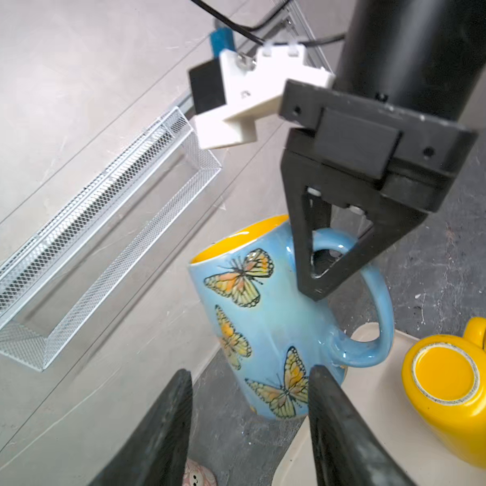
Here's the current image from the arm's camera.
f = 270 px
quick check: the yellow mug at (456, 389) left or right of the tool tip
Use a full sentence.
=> To line up with the yellow mug at (456, 389), the gripper must shift right.
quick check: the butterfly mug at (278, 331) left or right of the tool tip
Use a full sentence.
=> To line up with the butterfly mug at (278, 331), the gripper must shift right.
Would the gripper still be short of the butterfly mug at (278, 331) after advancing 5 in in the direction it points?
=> No.
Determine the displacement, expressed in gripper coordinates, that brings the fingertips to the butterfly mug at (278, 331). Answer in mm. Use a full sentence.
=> The hand-frame displacement from the fingertips to the butterfly mug at (278, 331) is 19 mm right, 39 mm down and 62 mm forward.
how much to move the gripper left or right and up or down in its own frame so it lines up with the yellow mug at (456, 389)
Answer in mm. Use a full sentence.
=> The in-plane displacement from the gripper axis to the yellow mug at (456, 389) amounts to 178 mm right and 129 mm down.
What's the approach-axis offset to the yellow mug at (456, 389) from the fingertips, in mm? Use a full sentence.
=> The yellow mug at (456, 389) lies ahead of the gripper tips, along the gripper axis, by 87 mm.
